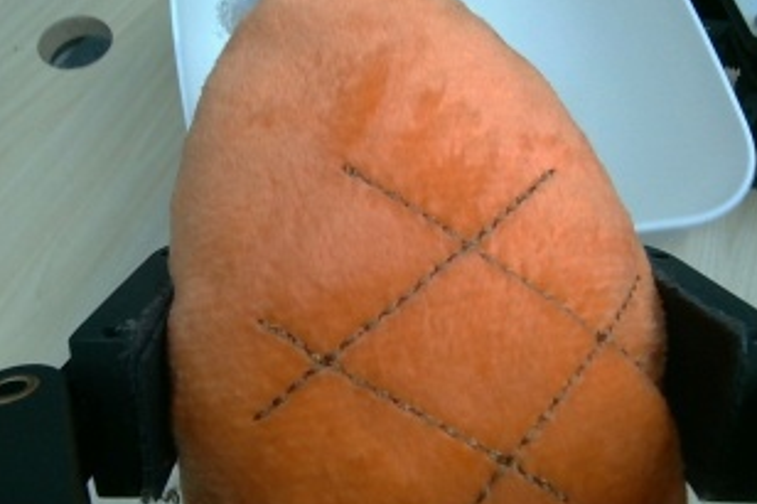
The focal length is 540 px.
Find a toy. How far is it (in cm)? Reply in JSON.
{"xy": [416, 298], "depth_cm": 6.4}
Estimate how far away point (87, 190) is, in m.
0.318
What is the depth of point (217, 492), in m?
0.066
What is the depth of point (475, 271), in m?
0.065
